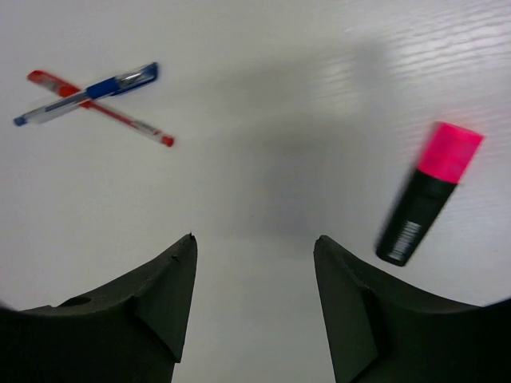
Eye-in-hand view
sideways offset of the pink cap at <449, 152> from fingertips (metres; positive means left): -0.120
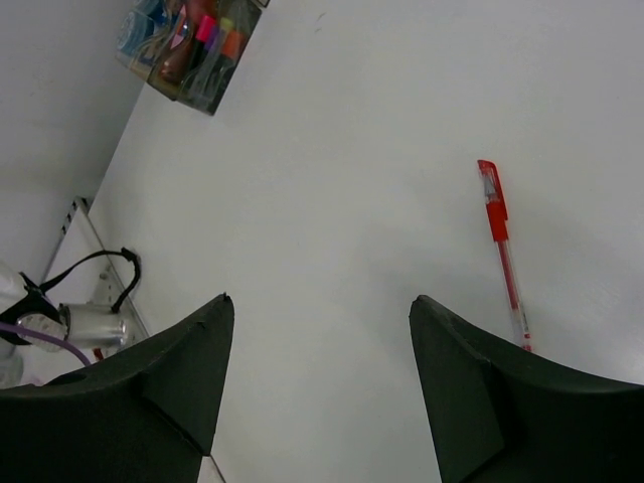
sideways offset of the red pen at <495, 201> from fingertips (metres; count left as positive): -0.129
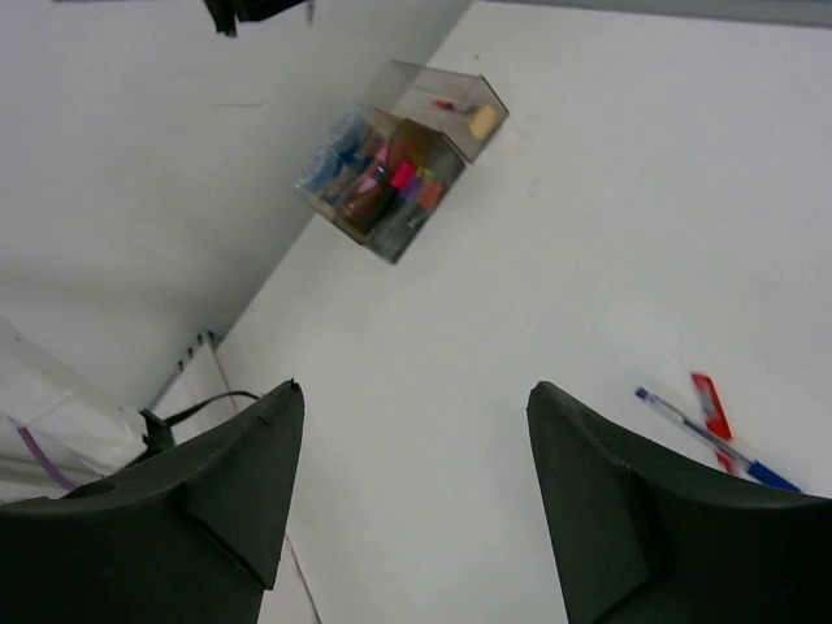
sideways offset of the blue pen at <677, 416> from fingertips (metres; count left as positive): -0.186
